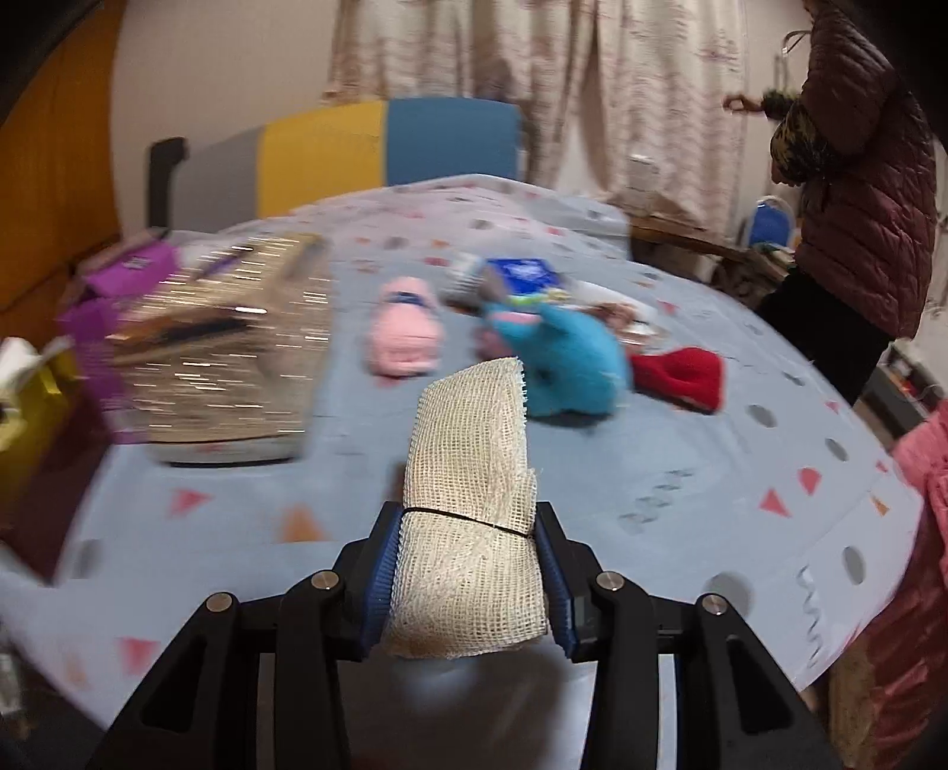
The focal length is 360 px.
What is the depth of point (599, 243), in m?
0.677
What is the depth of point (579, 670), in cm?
11.3
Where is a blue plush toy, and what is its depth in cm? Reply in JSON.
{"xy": [569, 356], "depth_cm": 19.6}
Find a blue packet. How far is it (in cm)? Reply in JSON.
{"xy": [522, 276], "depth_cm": 31.3}
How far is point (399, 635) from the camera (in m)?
0.084
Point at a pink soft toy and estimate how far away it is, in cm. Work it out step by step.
Pixel: (403, 332)
Edges: (371, 320), (444, 337)
Span in the image = √((444 - 371)² + (337 - 320)²) = 75 px
Real span ≈ 5.9 cm
Distance from the camera = focal length · real span / span in the image = 360 · 5.9 / 75 = 28.3 cm
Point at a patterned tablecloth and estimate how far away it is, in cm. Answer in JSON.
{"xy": [682, 474], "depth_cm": 19.4}
